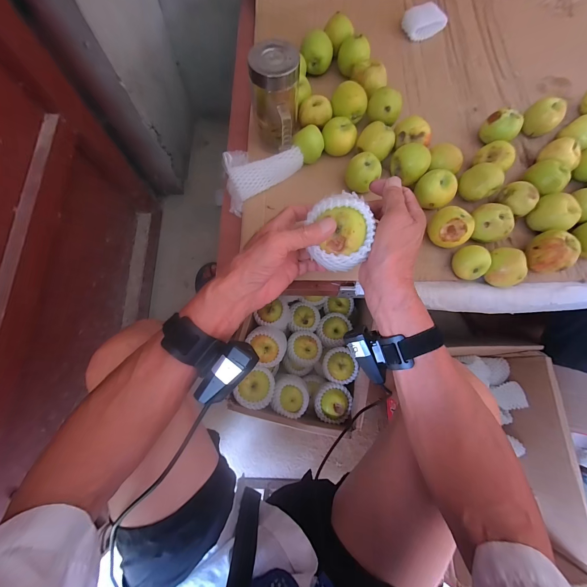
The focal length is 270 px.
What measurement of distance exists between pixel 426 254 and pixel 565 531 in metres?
0.607

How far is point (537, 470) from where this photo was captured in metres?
0.567

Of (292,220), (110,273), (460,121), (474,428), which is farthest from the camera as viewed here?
(110,273)

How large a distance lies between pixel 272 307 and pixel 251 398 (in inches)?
7.20

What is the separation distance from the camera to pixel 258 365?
21.25 inches

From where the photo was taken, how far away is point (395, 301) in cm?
27.7

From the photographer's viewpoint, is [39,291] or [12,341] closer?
[12,341]

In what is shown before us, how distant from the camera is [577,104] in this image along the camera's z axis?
1.777ft

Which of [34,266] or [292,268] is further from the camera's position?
[34,266]

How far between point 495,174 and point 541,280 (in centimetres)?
18.5

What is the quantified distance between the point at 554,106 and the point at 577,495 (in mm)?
712

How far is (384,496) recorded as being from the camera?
1.138ft

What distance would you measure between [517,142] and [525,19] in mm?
370

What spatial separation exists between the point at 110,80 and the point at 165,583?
2.854 ft

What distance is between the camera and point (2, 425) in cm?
39.5

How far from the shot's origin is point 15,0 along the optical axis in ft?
1.464

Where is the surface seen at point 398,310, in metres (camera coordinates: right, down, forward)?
(0.108, 0.017, 0.277)

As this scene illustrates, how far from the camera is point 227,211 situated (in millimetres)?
453

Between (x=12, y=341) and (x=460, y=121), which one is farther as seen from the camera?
(x=460, y=121)

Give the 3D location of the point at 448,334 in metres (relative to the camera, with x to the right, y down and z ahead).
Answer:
(0.474, 0.124, 0.823)

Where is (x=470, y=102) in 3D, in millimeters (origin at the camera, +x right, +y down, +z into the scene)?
(359, -386, 545)

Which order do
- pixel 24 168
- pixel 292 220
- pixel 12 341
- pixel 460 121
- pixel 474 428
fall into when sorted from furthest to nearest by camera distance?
1. pixel 460 121
2. pixel 24 168
3. pixel 12 341
4. pixel 292 220
5. pixel 474 428

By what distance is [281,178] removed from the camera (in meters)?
0.454
